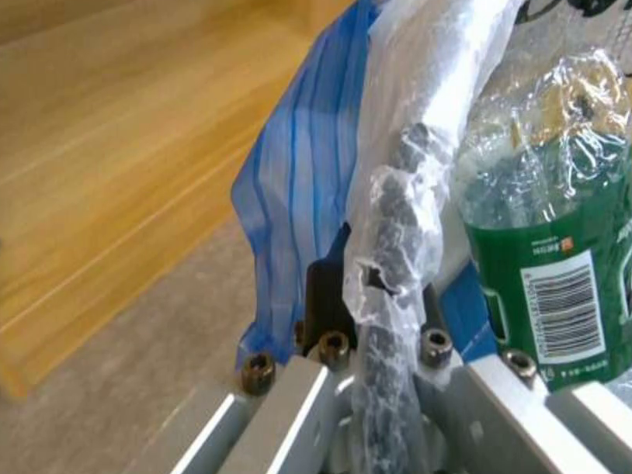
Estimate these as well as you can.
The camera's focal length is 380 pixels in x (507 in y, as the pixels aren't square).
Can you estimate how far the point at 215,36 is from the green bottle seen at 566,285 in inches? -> I get 22.9 in.
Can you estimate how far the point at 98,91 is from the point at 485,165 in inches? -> I get 19.5 in.
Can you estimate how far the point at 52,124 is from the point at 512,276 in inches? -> I get 19.4 in.
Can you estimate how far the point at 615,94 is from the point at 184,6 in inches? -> I get 24.7 in.
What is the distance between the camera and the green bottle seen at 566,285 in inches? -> 5.1 in, roughly.
